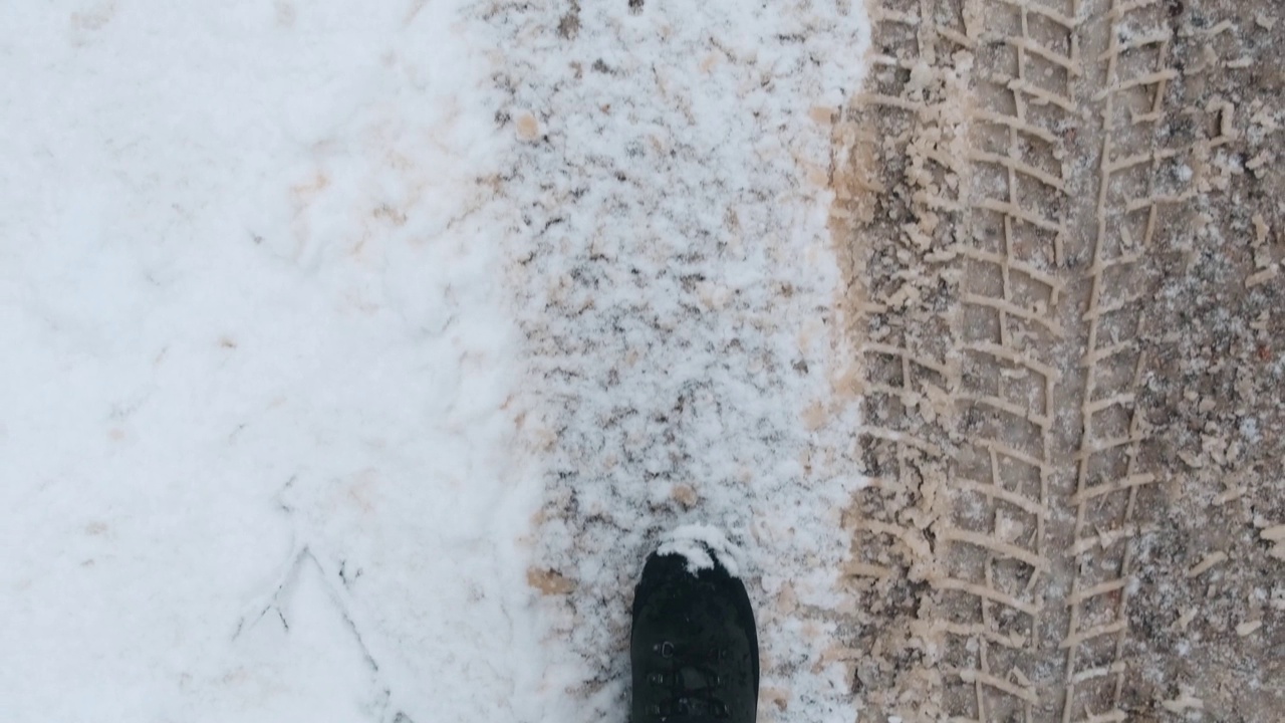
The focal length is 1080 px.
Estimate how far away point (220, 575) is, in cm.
92.2
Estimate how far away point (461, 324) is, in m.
0.929
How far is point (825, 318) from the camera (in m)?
0.945
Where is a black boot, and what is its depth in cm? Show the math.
Pixel: (693, 645)
Opposite edges: (678, 554), (706, 721)
Size in pixels = √((706 - 678)² + (721 - 554)²) = 169 px
Real size ≈ 14.5 cm
Depth = focal length × real size / size in pixels = 1080 × 14.5 / 169 = 92.7 cm
